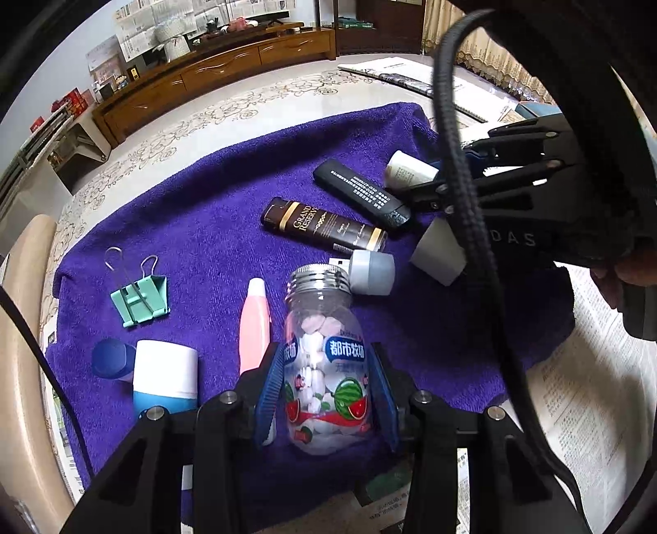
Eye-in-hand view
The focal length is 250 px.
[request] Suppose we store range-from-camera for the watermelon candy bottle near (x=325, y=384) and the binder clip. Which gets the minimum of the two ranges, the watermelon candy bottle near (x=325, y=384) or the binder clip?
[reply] The watermelon candy bottle
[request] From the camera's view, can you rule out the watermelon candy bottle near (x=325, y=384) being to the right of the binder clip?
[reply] No
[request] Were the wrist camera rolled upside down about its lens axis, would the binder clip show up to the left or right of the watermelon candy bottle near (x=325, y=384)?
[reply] Right
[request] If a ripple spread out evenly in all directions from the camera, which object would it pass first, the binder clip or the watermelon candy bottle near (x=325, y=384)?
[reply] The watermelon candy bottle
